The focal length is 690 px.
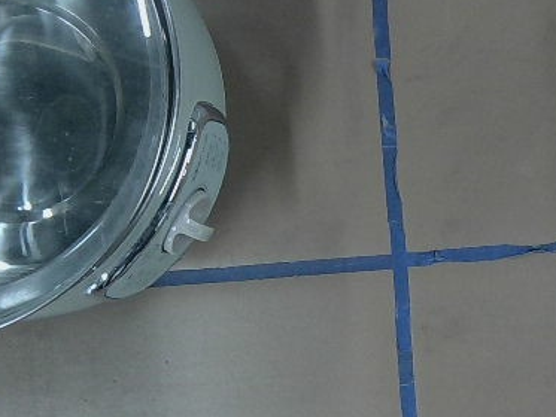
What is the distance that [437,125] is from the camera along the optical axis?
453 millimetres

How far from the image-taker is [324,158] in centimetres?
45.8

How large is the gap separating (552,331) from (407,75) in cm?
19.9

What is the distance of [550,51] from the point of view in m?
0.448

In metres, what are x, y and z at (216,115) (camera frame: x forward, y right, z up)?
(0.370, -0.031, 0.048)

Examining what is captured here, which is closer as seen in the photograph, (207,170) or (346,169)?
(207,170)

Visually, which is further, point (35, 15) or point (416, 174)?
point (416, 174)

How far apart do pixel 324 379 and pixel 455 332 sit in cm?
9.5

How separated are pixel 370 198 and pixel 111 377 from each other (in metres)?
0.212

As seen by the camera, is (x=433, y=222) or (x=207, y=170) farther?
(x=433, y=222)

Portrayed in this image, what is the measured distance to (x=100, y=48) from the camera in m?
0.363

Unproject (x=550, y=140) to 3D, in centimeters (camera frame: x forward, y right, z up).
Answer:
(44.9, 18.2, 4.6)

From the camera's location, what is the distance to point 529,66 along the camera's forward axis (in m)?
0.449

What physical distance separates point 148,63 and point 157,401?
0.773ft

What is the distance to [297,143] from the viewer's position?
459 mm

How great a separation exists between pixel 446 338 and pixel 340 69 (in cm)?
19.3

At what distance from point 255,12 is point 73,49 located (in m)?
0.133

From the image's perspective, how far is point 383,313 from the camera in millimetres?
457

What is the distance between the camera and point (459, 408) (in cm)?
45.5

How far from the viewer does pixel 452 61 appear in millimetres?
452

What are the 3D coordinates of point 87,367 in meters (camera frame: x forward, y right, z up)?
(0.471, -0.127, -0.107)
